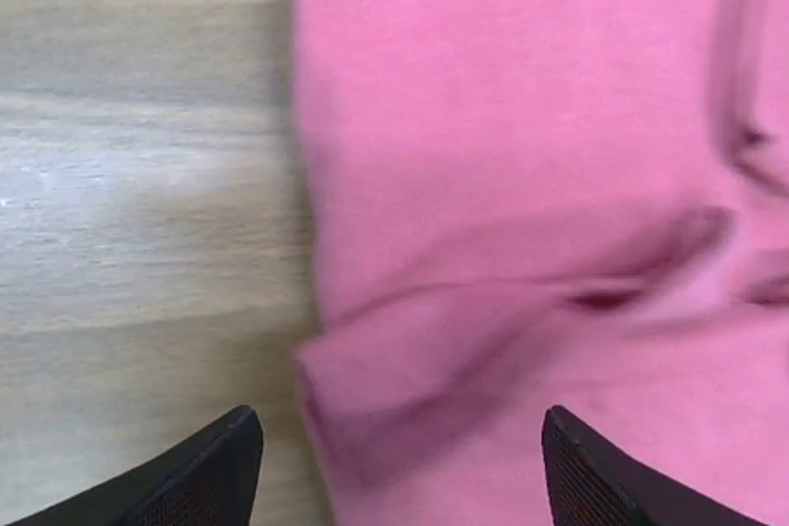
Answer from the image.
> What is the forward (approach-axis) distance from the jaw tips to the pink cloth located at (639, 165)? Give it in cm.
8.3
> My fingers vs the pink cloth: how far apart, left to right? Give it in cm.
right 6.8
